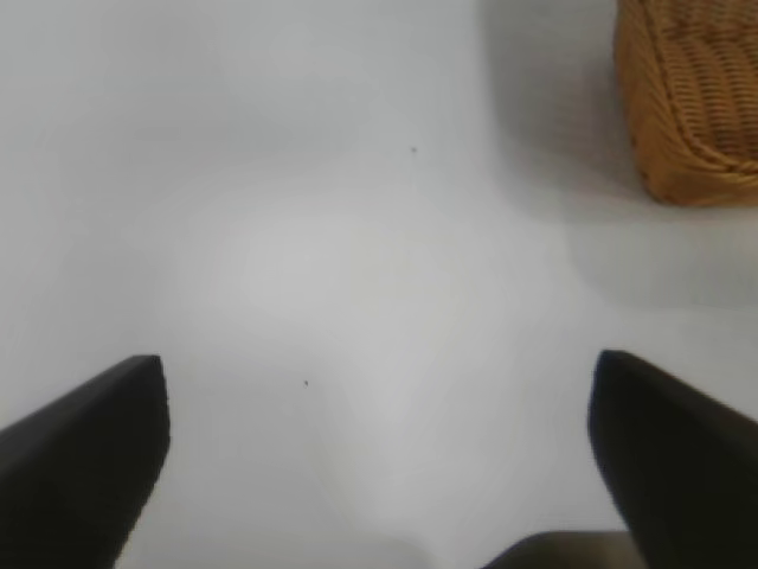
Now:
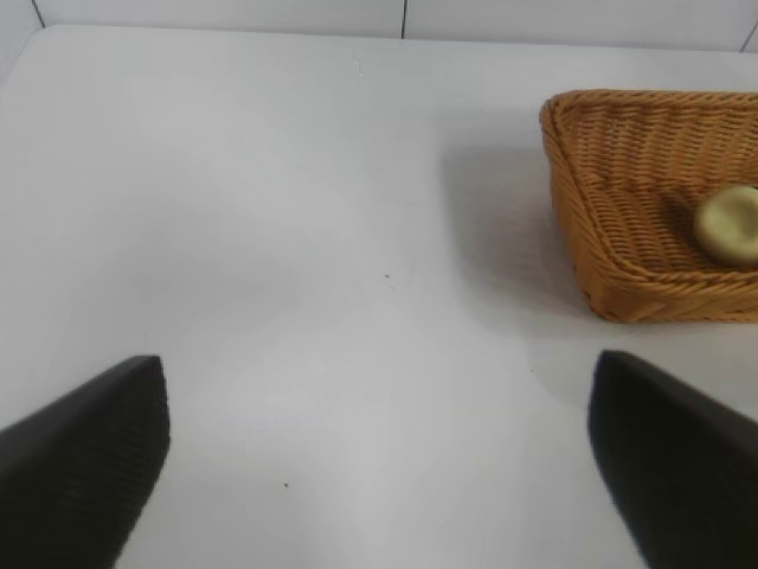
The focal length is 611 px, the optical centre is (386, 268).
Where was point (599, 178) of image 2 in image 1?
[673, 23]
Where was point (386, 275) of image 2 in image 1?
[413, 145]
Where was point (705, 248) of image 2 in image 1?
out of view
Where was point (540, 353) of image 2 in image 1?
[583, 242]
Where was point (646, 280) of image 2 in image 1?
[724, 170]
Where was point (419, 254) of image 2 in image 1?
[452, 119]
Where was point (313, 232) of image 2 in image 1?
[329, 90]
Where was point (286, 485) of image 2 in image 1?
[304, 382]
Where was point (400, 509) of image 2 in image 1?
[423, 410]
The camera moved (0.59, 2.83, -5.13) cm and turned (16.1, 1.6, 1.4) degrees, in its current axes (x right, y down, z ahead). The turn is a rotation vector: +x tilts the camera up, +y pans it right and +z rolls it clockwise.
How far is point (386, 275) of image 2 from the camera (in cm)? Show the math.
In image 1: (413, 145)
Lens distortion: small
Without the rotation = (413, 145) rotated by (-16.1, -1.6, -1.4) degrees = (395, 318)
Disparity in y = 318 - 275 = 43 px
Pixels from centre = 318 - 268 = 50 px
Depth = (focal length × move down - pixels from centre × move ahead) / disparity = (611 × 2.83 - 50 × (-5.13)) / 43 = (1729.13 - (-256.5)) / 43 = 1985.63 / 43 = 46.2 cm
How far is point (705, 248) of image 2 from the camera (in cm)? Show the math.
In image 1: out of view, so can't triangulate
Estimated depth ≈ 47.9 cm
